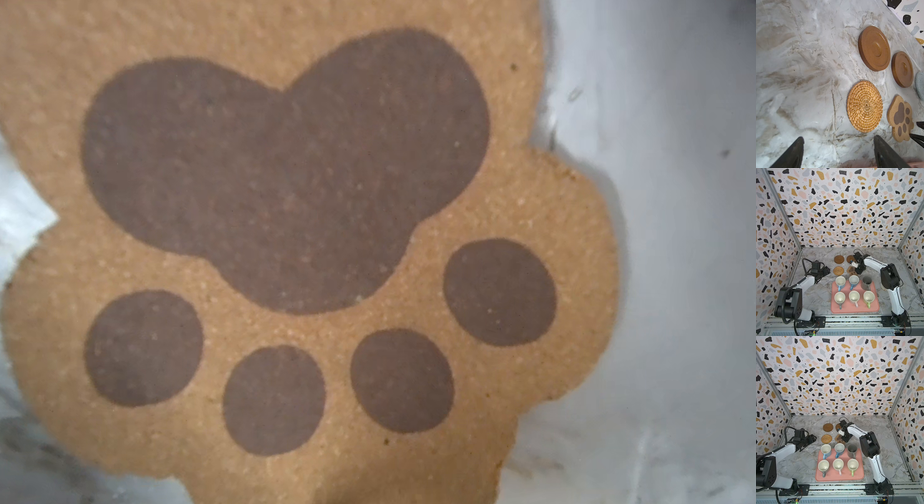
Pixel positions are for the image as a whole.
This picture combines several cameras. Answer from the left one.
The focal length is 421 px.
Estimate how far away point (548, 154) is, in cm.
7.8
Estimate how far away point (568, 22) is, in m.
0.077
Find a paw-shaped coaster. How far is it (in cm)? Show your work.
Position in the image: (282, 190)
Edges: (31, 252), (606, 208)
Size in the image = √((606 − 31)² + (252 − 208)²) = 577 px
True size ≈ 10.5 cm
Distance from the camera = focal length × true size / size in the image = 421 × 10.5 / 577 = 7.7 cm
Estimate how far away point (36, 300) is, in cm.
7.6
